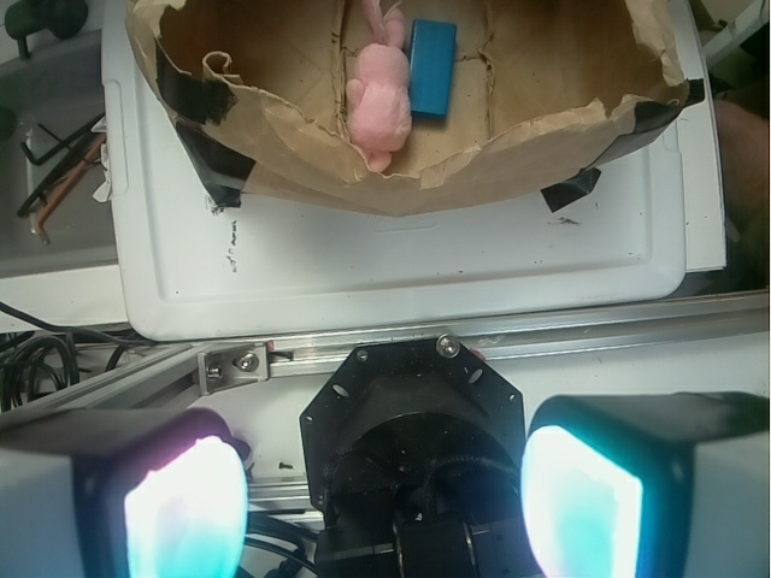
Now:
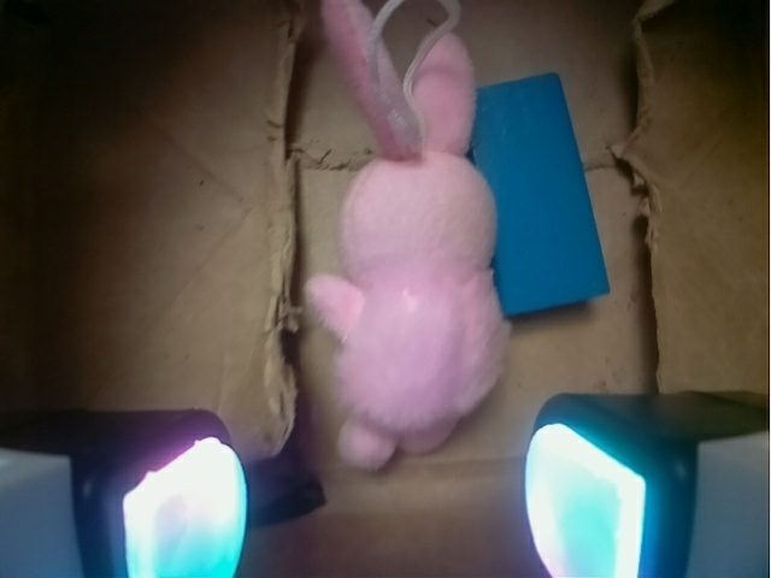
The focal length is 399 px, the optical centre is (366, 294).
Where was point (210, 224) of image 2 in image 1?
[307, 78]
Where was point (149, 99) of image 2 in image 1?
[276, 22]
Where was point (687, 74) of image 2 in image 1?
[515, 15]
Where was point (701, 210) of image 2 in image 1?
[517, 76]
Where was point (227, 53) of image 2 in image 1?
[311, 2]
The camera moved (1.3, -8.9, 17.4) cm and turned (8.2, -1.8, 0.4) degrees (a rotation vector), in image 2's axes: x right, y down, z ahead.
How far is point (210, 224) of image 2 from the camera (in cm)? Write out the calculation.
Same point in image 1: (307, 78)
Lens distortion: small
Corrected for the turn = (307, 78) rotated by (-8.2, 1.8, -0.4) degrees = (322, 148)
Disparity in x = 322 - 210 = 112 px
Pixels from centre = 322 - 366 = -44 px
Depth = (focal length * move right - pixels from centre * move ahead) / disparity = (399 * 1.3 - (-44) * 17.4) / 112 = (518.7 - (-765.6)) / 112 = 1284.3 / 112 = 11.5 cm
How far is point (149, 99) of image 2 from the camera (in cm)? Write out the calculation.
Same point in image 1: (276, 22)
Lens distortion: too large to triangulate
Estimated depth: about 12.0 cm
